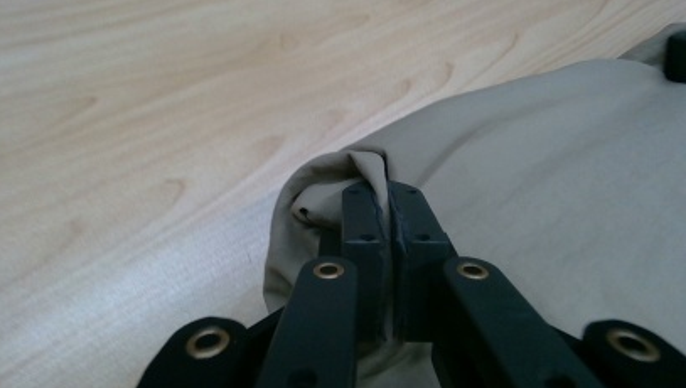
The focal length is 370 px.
Now determine: point (x=122, y=54) or the cloth at (x=523, y=167), which is farther from the camera?
Answer: Point (x=122, y=54)
closer one? point (x=612, y=86) / point (x=427, y=176)
Answer: Point (x=427, y=176)
Work out how far point (x=420, y=88) is from the camera's viewpoint. Roughly is fine.
Answer: Approximately 21 cm
